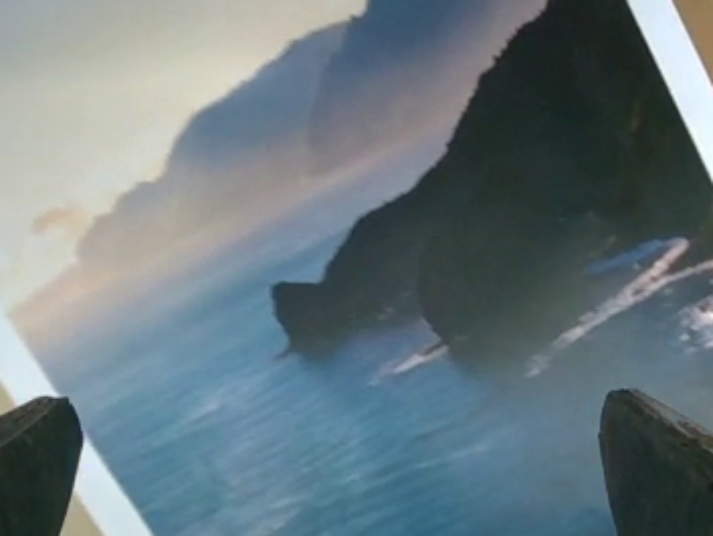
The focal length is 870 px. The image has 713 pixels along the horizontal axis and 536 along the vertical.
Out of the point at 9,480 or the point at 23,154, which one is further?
the point at 23,154

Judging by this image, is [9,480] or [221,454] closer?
[9,480]

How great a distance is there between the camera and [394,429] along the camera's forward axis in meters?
0.351

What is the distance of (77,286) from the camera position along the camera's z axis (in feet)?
1.090

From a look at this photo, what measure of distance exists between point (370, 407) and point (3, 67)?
188 mm

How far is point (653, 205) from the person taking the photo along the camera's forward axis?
341mm

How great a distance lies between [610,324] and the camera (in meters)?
0.349

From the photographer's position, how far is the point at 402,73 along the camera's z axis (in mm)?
325

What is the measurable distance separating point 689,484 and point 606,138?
0.247 meters

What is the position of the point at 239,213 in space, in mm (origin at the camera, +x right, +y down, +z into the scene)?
(-44, -21, 331)

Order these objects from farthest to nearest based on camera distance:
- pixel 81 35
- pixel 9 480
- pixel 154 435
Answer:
1. pixel 154 435
2. pixel 81 35
3. pixel 9 480

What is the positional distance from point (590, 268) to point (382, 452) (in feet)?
0.366

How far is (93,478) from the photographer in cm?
34.8

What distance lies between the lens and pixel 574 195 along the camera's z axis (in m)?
0.338

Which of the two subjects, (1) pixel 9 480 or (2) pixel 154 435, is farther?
(2) pixel 154 435

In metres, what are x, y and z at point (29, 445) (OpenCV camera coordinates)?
(-0.047, 0.026, 0.127)

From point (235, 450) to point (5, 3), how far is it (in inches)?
7.38

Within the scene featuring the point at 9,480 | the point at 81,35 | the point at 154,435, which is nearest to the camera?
the point at 9,480

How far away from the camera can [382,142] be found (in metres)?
0.330

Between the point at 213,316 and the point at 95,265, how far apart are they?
0.048 m

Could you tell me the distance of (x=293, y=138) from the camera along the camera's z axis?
1.073ft

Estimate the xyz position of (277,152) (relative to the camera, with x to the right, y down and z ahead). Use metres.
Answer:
(-0.029, -0.043, 0.328)

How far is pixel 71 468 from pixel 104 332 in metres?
0.199
